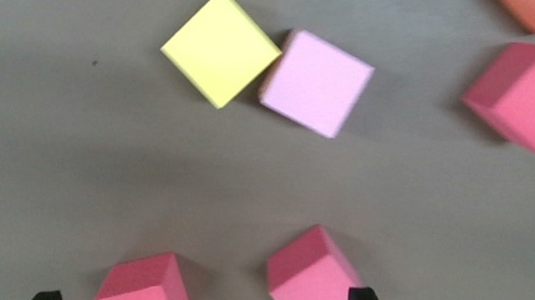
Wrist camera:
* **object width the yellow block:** 62 mm
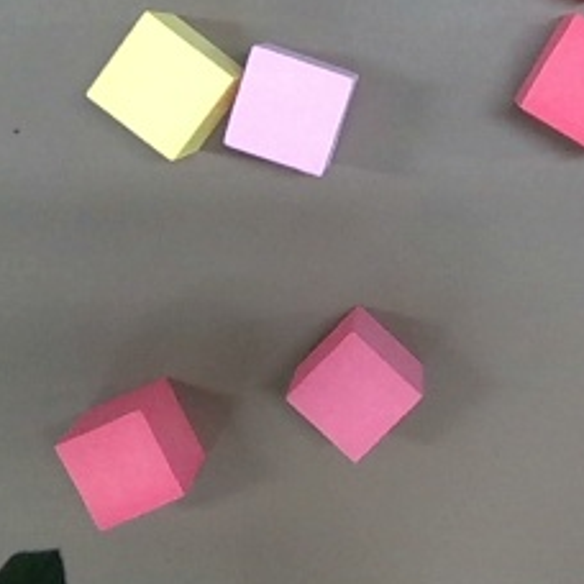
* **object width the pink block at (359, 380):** 65 mm
